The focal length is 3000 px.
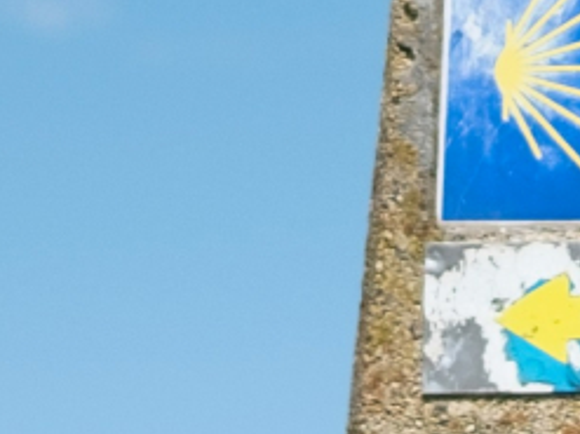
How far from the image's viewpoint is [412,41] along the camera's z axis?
20.2ft

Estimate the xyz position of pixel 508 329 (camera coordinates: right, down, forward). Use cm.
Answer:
(44, 22, 596)

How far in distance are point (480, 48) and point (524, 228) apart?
0.40m

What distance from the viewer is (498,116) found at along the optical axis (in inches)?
237

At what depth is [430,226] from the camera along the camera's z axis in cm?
606

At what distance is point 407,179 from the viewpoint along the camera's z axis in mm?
6103

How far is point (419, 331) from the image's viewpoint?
606 cm

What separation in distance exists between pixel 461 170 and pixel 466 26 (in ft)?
0.97

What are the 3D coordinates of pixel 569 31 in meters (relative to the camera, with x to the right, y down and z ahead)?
(0.56, -0.37, 5.99)

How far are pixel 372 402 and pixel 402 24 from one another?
0.78m

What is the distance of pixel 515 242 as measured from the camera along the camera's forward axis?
19.5 ft

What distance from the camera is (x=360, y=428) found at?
6.13 m

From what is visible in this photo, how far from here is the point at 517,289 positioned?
5944 millimetres

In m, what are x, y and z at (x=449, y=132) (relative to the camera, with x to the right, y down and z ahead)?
(0.33, -0.17, 6.07)

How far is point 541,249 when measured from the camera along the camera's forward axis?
19.4ft
